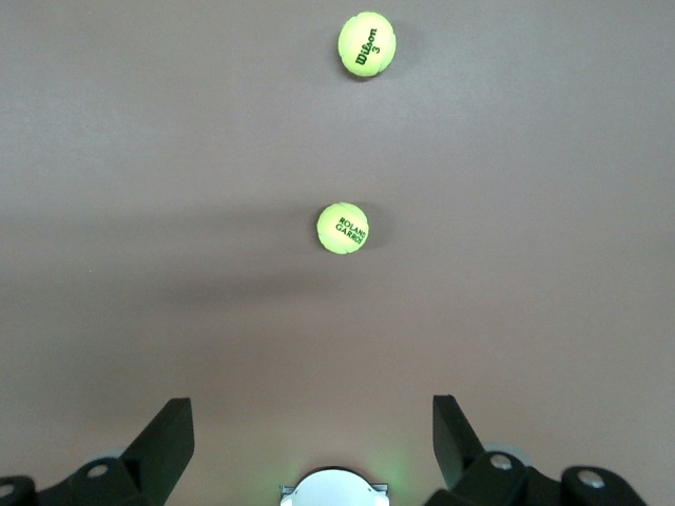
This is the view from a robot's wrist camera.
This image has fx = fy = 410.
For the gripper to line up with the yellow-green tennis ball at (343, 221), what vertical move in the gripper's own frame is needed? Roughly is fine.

Move 59 millimetres up.

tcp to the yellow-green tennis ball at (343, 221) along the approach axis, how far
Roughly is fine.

371 millimetres.

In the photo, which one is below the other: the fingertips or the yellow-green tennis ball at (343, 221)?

In the photo, the fingertips are below the yellow-green tennis ball at (343, 221).

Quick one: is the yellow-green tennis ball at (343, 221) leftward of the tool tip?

nope

